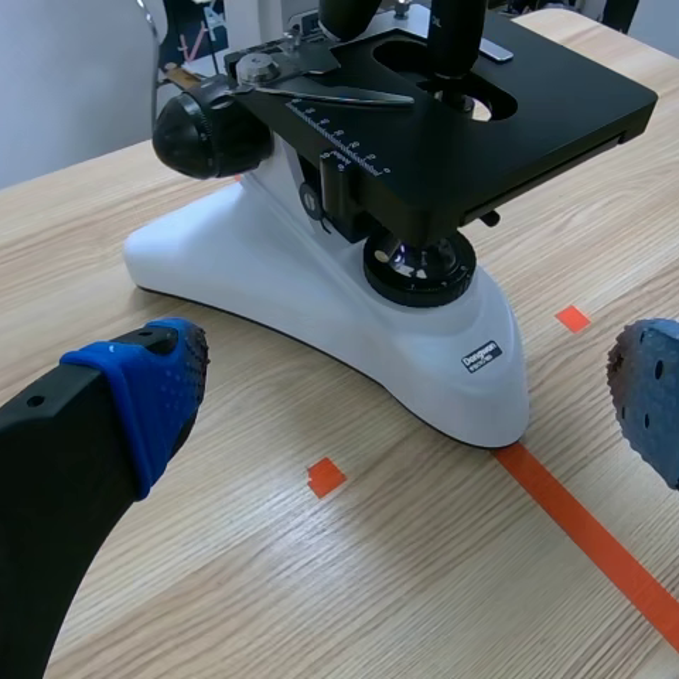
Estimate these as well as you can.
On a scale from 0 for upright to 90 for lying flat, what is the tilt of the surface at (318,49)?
90 degrees
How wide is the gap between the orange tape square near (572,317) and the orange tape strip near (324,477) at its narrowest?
19.5 centimetres
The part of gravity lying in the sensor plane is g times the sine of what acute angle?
39 degrees
